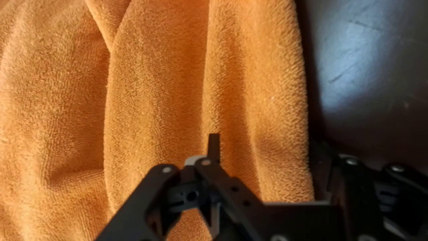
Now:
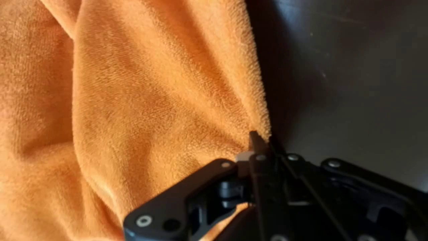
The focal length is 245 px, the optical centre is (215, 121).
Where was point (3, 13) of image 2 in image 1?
[51, 25]
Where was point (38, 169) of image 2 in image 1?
[63, 198]
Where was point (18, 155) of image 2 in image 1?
[44, 182]
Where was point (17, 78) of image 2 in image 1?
[55, 97]
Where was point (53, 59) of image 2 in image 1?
[93, 76]
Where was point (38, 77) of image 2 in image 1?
[76, 96]
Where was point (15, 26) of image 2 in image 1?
[60, 39]
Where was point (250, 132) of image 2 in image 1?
moved
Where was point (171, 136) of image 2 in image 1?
hidden
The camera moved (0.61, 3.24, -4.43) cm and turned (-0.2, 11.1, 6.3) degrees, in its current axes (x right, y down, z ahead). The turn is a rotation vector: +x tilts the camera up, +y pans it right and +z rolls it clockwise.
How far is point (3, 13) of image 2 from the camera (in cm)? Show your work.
In image 1: (51, 25)
Lens distortion: small
Without the rotation = (51, 25) rotated by (0.2, -11.1, -6.3) degrees = (-42, 32)
Shift in x = -42 - 3 = -45 px
Pixels from centre = -42 - 215 = -257 px
Depth = (focal length * move right - pixels from centre * move ahead) / shift = (245 * 0.61 - (-257) * (-4.43)) / (-45) = (149.45 - 1138.51) / (-45) = -989.06 / (-45) = 22.0 cm
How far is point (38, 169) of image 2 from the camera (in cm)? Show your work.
In image 1: (63, 198)
Lens distortion: small
Without the rotation = (63, 198) rotated by (0.2, -11.1, -6.3) degrees = (-1, 231)
Shift in y = 231 - 169 = 62 px
Pixels from centre = 231 - 121 = 110 px
Depth = (focal length * move down - pixels from centre * move ahead) / shift = (245 * 3.24 - 110 * (-4.43)) / 62 = (793.8 - (-487.3)) / 62 = 1281.1 / 62 = 20.7 cm
